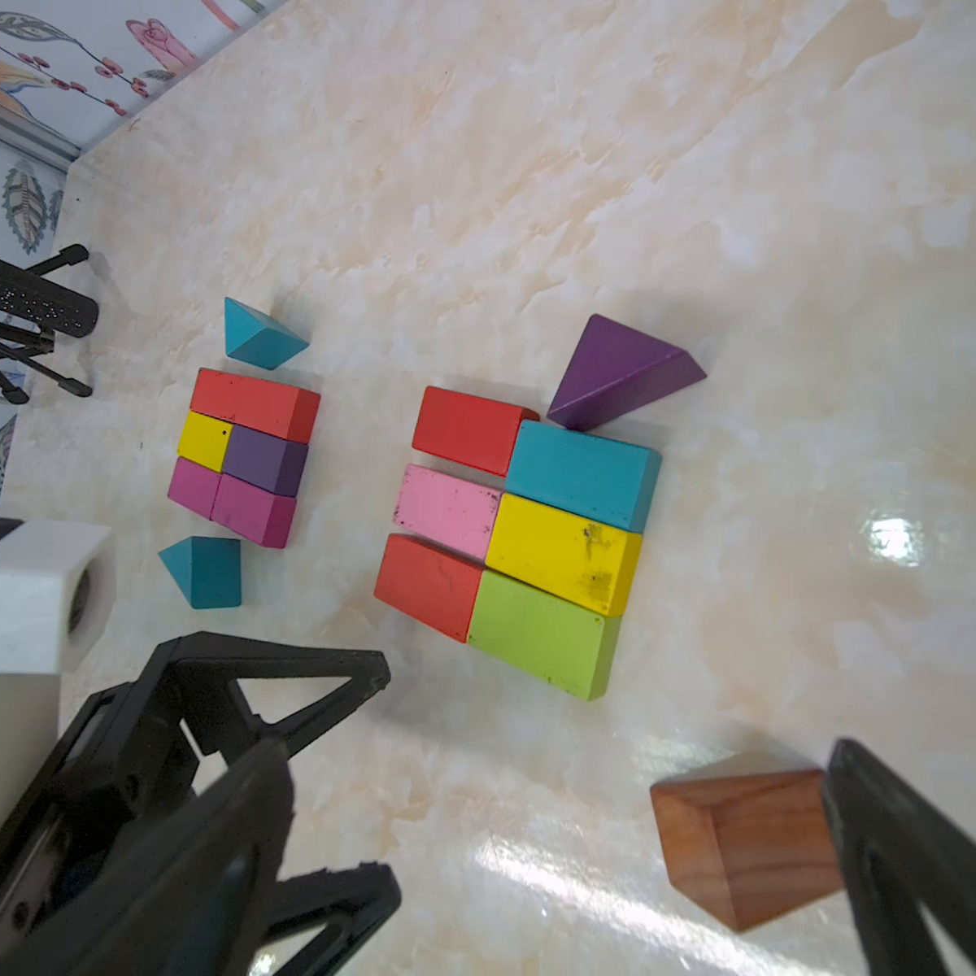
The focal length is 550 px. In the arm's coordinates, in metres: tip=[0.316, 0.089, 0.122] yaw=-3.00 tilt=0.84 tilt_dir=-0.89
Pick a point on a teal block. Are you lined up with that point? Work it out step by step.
Teal block: at (592, 476)
Spot straight below the gripper: (719, 693)
Gap right in the image: about -0.041 m
Gap up in the image: about 0.074 m
Image right, in the arm's axes = (cos(yaw), sin(yaw)) = (cos(-3.00), sin(-3.00)) = (-0.990, -0.141)
Image up, in the arm's axes = (-sin(yaw), cos(yaw)) = (0.141, -0.990)
Move = gap right * image right + gap up * image up = -0.041 * (-0.990, -0.141) + 0.074 * (0.141, -0.990) = (0.051, -0.067) m
Target = tip + move = (0.316, 0.089) + (0.051, -0.067) = (0.367, 0.022) m
Distance to move = sqrt(0.051^2 + (-0.067)^2) = 0.084 m
Lined up (within 0.02 m)? 0.084 >= 0.02, so no
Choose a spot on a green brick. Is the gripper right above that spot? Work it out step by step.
Green brick: at (543, 635)
Spot straight below the gripper: (719, 693)
Gap right in the image: about -0.064 m
Gap up in the image: about 0.017 m
Image right, in the arm's axes = (cos(yaw), sin(yaw)) = (cos(-3.00), sin(-3.00)) = (-0.990, -0.141)
Image up, in the arm's axes = (-sin(yaw), cos(yaw)) = (0.141, -0.990)
Move = gap right * image right + gap up * image up = -0.064 * (-0.990, -0.141) + 0.017 * (0.141, -0.990) = (0.066, -0.008) m
Target = tip + move = (0.316, 0.089) + (0.066, -0.008) = (0.382, 0.081) m
Distance to move = sqrt(0.066^2 + (-0.008)^2) = 0.066 m
Lined up (within 0.02 m)? 0.066 >= 0.02, so no
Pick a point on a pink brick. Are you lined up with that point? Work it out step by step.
Pink brick: at (446, 510)
Spot straight below the gripper: (719, 693)
Gap right in the image: about -0.116 m
Gap up in the image: about 0.066 m
Image right, in the arm's axes = (cos(yaw), sin(yaw)) = (cos(-3.00), sin(-3.00)) = (-0.990, -0.141)
Image up, in the arm's axes = (-sin(yaw), cos(yaw)) = (0.141, -0.990)
Move = gap right * image right + gap up * image up = -0.116 * (-0.990, -0.141) + 0.066 * (0.141, -0.990) = (0.124, -0.049) m
Target = tip + move = (0.316, 0.089) + (0.124, -0.049) = (0.440, 0.040) m
Distance to move = sqrt(0.124^2 + (-0.049)^2) = 0.133 m
Lined up (within 0.02 m)? 0.133 >= 0.02, so no
